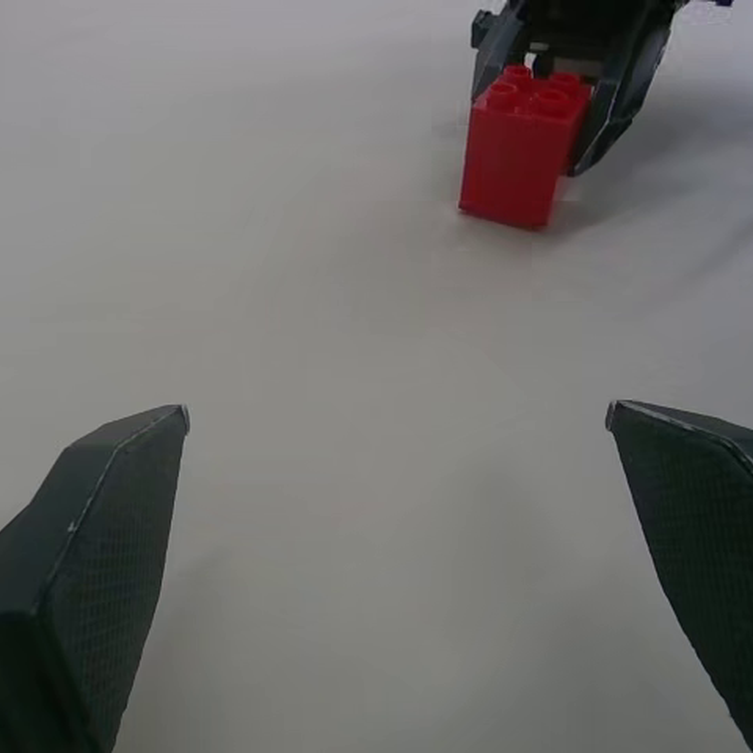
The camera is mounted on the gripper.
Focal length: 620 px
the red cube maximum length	4.8 centimetres
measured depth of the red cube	19.7 centimetres
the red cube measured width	3.3 centimetres
